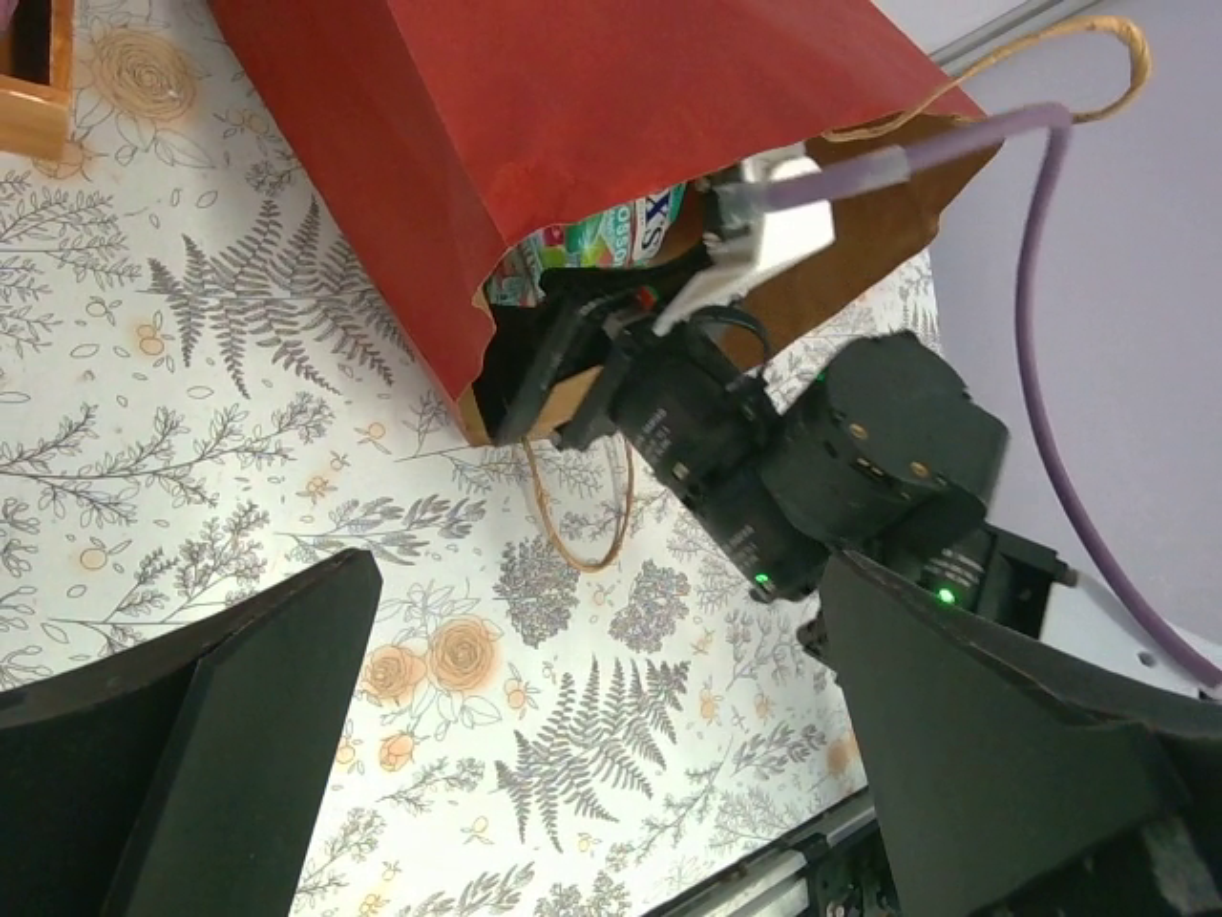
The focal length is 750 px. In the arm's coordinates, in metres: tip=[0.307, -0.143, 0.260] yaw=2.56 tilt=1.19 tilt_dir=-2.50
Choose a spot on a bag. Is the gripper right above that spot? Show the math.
Bag: at (451, 128)
Spot straight below the gripper: (253, 585)
Error right in the picture ≈ 0.001 m
Error up in the picture ≈ 0.138 m
Picture right, in the arm's axes = (cos(yaw), sin(yaw)) = (cos(2.56), sin(2.56)) = (-0.836, 0.549)
Picture up, in the arm's axes = (-sin(yaw), cos(yaw)) = (-0.549, -0.836)
Move = error right × picture right + error up × picture up = 0.001 × (-0.836, 0.549) + 0.138 × (-0.549, -0.836) = (-0.077, -0.115) m
Target = tip + move = (0.307, -0.143) + (-0.077, -0.115) = (0.230, -0.258) m
Length of the move = √((-0.077)² + (-0.115)²) = 0.138 m
Lined up (within 0.02 m)? 0.138 ≥ 0.02, so no
